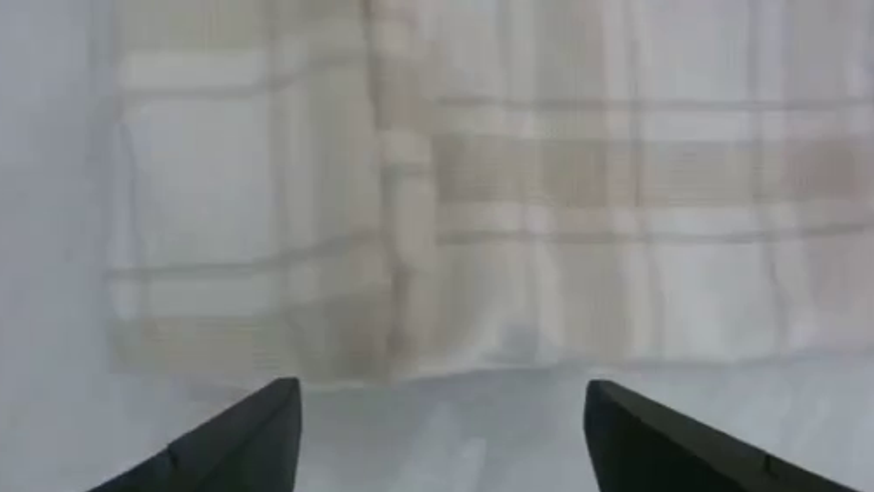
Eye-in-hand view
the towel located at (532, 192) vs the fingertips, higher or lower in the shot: Higher.
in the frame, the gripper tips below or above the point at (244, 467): Above.
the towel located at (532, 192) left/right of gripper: Right.
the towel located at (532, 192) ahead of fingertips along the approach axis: 0.062 m.
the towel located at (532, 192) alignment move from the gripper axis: 0.027 m to the right, 0.029 m up.
